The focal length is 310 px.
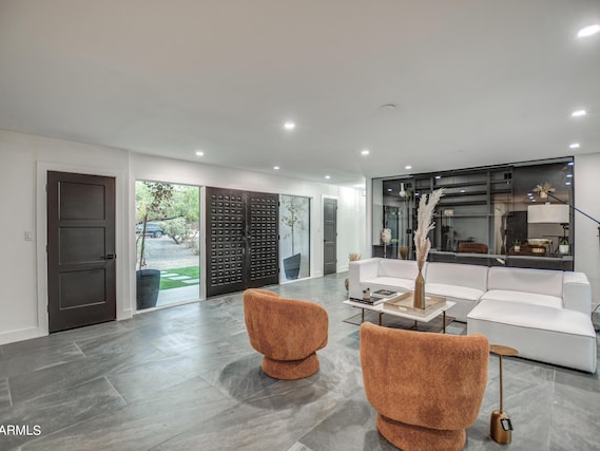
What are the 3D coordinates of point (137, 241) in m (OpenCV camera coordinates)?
(-2.75, 0.27, 5.20)

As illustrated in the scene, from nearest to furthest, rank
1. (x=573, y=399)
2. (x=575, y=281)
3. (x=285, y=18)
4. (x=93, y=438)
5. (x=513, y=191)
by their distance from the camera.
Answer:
1. (x=285, y=18)
2. (x=93, y=438)
3. (x=573, y=399)
4. (x=575, y=281)
5. (x=513, y=191)

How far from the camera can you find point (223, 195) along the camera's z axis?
5.93 meters

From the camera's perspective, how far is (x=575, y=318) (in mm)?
3096

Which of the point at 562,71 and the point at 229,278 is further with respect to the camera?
the point at 229,278

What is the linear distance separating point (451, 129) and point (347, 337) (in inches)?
109

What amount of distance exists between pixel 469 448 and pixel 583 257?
471 cm

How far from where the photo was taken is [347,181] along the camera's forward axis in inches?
310

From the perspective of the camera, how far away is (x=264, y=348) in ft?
8.94

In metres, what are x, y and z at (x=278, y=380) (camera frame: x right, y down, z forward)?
(-0.18, 1.36, 2.69)

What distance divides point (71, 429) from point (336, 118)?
3385 millimetres

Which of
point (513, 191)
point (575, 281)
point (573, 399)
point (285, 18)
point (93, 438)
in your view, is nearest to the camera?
point (285, 18)

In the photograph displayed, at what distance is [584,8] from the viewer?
5.18 feet

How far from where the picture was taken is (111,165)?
14.6ft

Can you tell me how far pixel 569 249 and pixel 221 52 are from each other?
594 centimetres

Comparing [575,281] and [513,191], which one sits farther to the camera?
[513,191]

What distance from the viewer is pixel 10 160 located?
145 inches

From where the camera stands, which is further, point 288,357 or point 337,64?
point 288,357

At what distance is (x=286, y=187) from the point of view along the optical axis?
281 inches

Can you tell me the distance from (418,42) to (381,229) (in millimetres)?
5745

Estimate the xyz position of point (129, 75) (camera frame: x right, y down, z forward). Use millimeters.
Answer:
(-1302, -1142, 2346)

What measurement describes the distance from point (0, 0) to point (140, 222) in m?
3.97

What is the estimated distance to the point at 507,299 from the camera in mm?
3908
